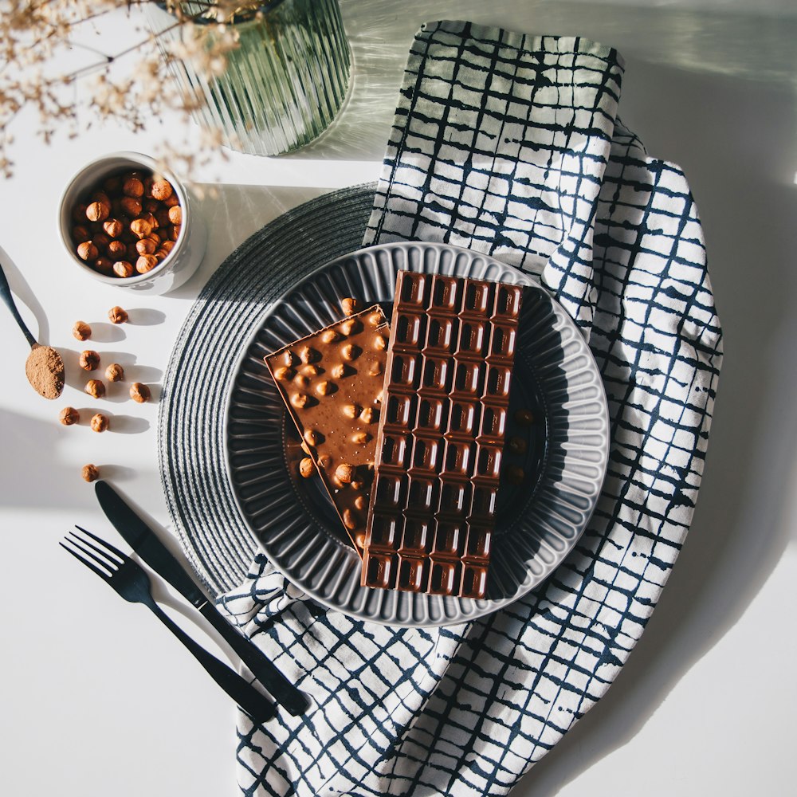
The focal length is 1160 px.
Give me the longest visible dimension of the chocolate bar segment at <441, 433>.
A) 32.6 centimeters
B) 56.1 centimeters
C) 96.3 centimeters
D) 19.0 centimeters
D
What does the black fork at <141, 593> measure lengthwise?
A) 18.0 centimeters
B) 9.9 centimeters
A
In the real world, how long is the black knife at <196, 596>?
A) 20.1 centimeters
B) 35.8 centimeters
A
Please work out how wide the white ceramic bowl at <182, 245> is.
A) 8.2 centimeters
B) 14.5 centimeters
A
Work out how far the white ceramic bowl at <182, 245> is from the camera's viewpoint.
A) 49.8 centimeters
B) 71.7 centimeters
B
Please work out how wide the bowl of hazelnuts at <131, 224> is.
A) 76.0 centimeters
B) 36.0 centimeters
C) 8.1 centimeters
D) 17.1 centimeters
C
